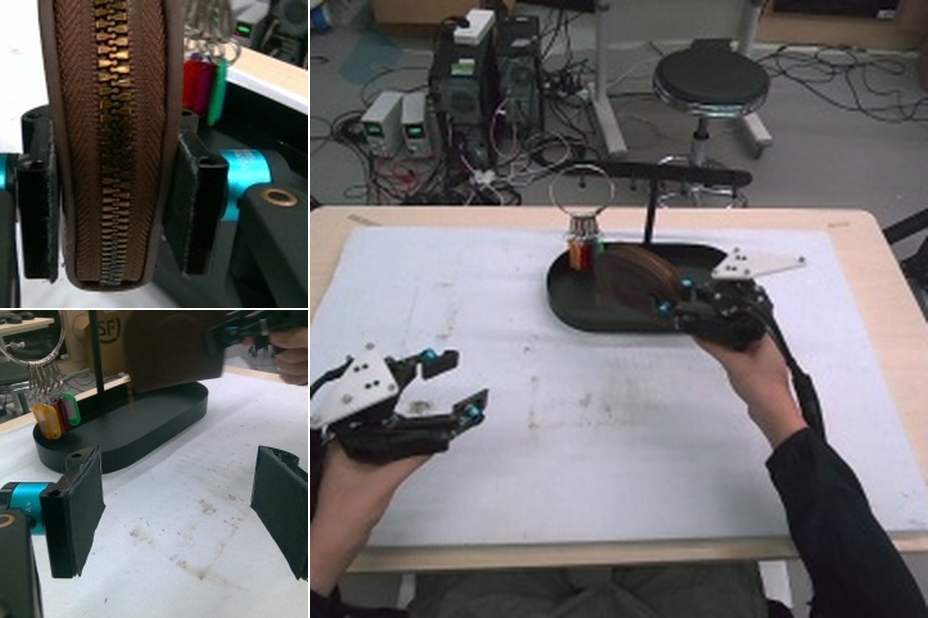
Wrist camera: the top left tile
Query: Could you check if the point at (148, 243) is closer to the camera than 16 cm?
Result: yep
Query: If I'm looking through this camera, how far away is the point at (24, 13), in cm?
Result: 48.2 cm
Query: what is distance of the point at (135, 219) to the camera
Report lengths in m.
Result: 0.098 m
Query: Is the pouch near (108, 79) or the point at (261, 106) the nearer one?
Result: the pouch near (108, 79)
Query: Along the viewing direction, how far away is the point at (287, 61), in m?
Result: 1.553 m
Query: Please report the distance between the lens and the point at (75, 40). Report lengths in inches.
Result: 3.2 in
